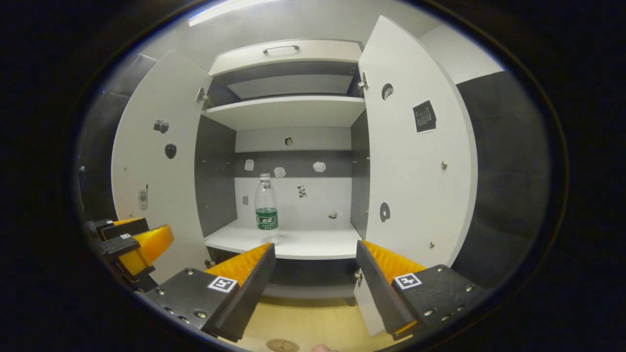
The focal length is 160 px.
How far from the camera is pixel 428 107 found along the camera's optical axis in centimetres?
12.5

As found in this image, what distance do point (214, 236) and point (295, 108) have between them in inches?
20.29

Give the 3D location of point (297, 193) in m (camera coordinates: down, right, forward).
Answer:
(0.060, -0.060, 0.582)

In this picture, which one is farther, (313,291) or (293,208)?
(293,208)

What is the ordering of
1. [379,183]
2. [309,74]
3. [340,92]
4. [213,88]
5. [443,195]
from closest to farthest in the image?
[443,195], [379,183], [213,88], [309,74], [340,92]

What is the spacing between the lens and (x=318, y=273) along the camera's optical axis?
1.588 feet

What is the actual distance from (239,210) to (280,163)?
0.284 metres

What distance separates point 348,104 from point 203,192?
52.4cm

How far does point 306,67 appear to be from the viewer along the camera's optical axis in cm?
38.2

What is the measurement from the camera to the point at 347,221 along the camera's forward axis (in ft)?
1.903

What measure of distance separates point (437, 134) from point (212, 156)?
0.562 metres

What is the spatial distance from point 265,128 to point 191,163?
1.171ft

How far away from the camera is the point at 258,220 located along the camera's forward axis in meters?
0.391

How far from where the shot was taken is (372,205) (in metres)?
0.323

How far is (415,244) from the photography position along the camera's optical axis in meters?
0.153

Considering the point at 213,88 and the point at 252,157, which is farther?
the point at 252,157

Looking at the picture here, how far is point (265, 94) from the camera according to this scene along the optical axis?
0.565 metres

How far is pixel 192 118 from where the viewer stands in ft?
0.949

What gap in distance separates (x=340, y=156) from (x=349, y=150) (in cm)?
4.5

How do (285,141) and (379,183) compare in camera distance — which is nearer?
(379,183)

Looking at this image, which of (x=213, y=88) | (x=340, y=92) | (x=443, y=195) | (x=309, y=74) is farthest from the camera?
(x=340, y=92)

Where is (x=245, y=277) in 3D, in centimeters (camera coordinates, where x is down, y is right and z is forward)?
(7.5, -4.5, 7.7)

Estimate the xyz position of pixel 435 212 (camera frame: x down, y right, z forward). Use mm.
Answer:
(41, 134, 128)
